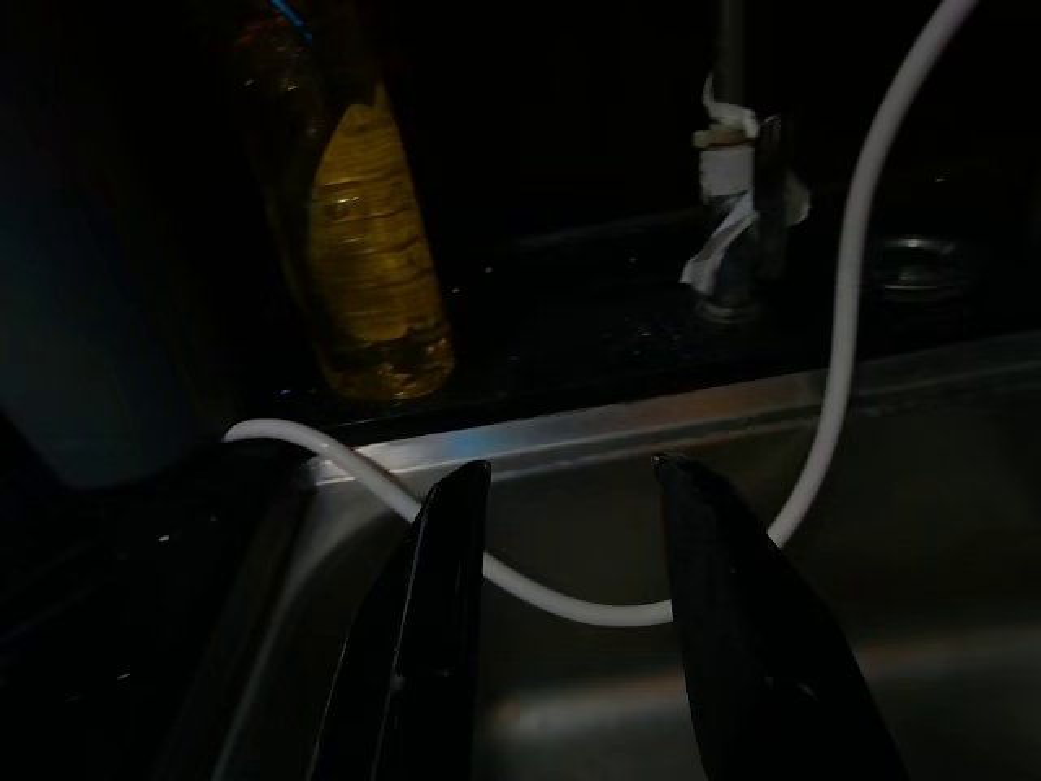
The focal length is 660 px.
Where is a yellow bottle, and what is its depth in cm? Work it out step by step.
Location: (366, 283)
Endpoints: (331, 139), (395, 397)
Size in pixels = sqrt((395 - 331)^2 + (397 - 139)^2) = 266 px
True size ≈ 13.9 cm
Distance from the camera = focal length * true size / size in pixels = 660 * 13.9 / 266 = 34.5 cm
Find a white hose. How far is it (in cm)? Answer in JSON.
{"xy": [801, 500], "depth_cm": 33.5}
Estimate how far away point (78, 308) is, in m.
0.293
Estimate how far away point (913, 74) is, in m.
0.252
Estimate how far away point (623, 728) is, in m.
0.391
